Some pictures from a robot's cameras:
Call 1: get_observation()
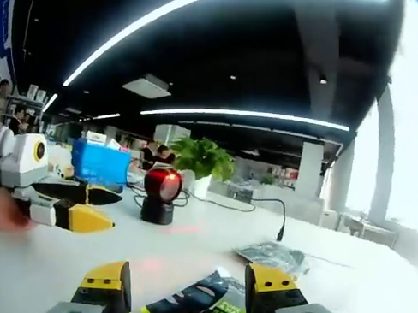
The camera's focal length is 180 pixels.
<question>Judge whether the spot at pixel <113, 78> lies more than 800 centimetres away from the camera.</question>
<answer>no</answer>
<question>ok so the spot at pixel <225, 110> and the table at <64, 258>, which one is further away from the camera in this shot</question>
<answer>spot at pixel <225, 110></answer>
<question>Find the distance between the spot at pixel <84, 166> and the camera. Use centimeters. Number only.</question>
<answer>51.7</answer>
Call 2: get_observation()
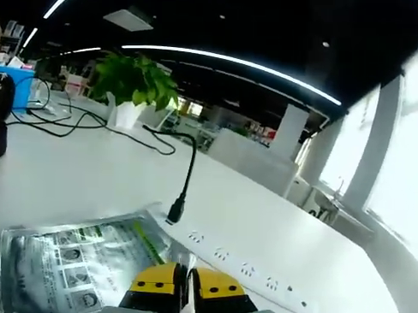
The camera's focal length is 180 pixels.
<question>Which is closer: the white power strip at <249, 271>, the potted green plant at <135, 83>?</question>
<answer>white power strip</answer>
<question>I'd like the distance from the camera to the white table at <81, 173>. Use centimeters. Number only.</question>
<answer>24.3</answer>
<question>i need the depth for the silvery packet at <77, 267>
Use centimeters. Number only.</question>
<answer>9.4</answer>
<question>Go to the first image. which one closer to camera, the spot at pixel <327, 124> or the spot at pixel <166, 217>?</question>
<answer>spot at pixel <166, 217></answer>
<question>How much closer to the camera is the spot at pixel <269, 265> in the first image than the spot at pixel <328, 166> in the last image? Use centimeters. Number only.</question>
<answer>270.6</answer>
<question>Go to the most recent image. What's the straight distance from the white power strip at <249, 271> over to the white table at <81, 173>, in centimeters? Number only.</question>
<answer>29.4</answer>
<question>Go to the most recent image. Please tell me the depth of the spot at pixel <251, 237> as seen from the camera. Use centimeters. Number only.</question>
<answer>28.9</answer>
